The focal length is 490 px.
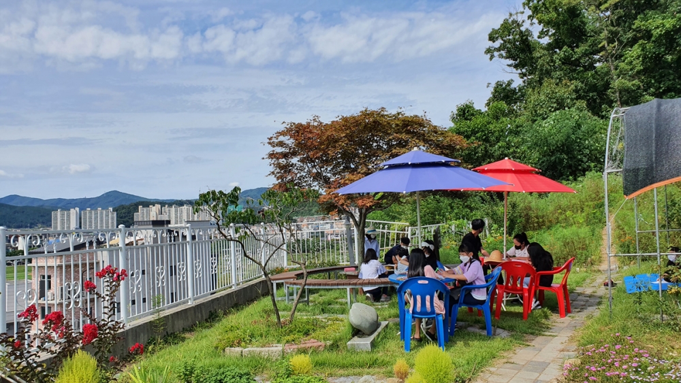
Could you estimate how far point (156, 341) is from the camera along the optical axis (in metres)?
6.37

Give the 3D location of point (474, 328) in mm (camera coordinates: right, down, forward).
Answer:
(1731, 1771, 6402)

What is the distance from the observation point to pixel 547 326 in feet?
21.6

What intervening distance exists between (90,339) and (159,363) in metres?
1.48

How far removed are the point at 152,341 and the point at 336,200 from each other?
454cm

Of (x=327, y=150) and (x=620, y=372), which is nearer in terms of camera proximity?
(x=620, y=372)

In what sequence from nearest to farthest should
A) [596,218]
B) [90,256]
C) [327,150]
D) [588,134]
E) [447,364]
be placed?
[447,364], [90,256], [327,150], [596,218], [588,134]

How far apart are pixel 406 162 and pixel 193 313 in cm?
394

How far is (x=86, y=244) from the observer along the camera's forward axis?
5.43m

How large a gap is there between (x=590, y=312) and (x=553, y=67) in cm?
1886

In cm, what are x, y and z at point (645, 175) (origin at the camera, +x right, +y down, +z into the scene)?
(331, -17, 538)

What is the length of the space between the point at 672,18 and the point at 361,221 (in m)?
16.2

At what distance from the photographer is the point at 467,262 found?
604 centimetres

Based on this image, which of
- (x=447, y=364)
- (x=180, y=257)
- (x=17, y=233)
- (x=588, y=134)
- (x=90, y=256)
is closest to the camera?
(x=447, y=364)

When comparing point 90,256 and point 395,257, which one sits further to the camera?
point 395,257

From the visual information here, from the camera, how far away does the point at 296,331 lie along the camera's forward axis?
20.0 ft

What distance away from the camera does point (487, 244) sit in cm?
1357

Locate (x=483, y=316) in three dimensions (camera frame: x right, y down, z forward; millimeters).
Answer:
(2031, 1784, 7047)

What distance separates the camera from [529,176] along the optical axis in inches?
327

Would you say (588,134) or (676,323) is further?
(588,134)

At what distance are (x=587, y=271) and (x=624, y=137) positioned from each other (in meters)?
6.23

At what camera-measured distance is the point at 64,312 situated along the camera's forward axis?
16.7ft

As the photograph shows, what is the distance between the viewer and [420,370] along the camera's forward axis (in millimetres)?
3725
